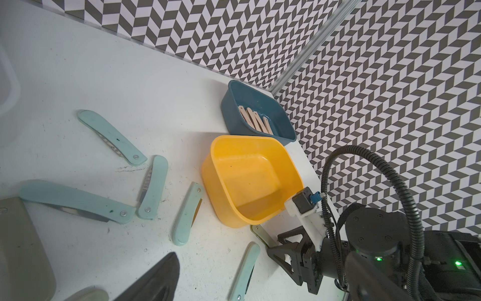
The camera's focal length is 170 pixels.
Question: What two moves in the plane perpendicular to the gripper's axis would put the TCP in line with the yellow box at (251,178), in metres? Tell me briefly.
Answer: Move the gripper 0.007m left and 0.134m down.

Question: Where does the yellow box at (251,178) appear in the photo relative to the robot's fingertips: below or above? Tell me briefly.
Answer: The yellow box at (251,178) appears above the robot's fingertips in the photo.

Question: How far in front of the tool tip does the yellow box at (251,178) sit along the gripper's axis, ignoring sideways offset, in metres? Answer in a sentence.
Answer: The yellow box at (251,178) lies ahead of the gripper tips, along the gripper axis, by 0.290m.

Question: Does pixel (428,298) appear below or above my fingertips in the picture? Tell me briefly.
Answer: In the picture, pixel (428,298) is below the fingertips.

